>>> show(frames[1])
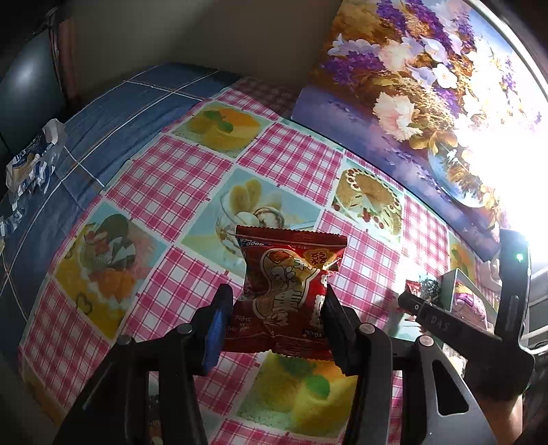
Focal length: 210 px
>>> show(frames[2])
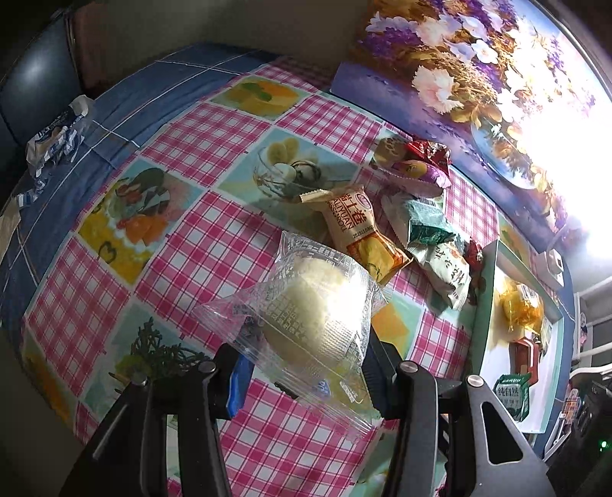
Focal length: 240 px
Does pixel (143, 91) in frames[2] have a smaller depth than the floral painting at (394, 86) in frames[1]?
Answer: no
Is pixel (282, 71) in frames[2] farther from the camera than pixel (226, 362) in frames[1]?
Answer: yes
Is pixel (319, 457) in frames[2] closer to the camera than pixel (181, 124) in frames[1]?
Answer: yes
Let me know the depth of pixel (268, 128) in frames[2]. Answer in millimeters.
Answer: 255mm
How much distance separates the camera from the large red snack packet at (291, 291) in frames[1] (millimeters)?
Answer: 96mm
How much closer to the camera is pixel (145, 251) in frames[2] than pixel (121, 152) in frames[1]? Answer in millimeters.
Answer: 50mm
